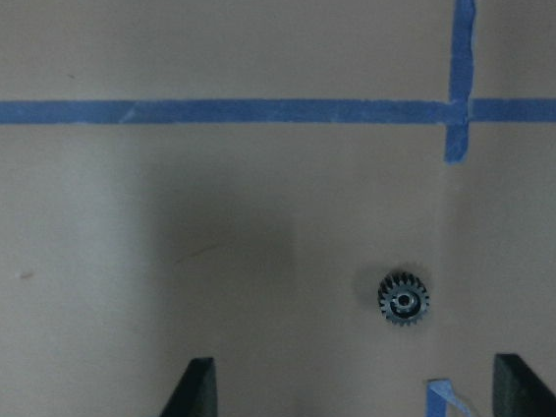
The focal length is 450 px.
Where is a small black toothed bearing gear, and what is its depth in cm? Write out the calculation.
Location: (404, 298)
Endpoints: (403, 271), (403, 325)
Size in pixels = 325 − 271 = 54 px
Physical size ≈ 2.3 cm
Distance = focal length × physical size ÷ size in pixels = 450 × 2.3 ÷ 54 = 19.2 cm
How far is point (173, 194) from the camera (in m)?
0.20
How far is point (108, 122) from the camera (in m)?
0.19
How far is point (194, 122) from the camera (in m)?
0.19
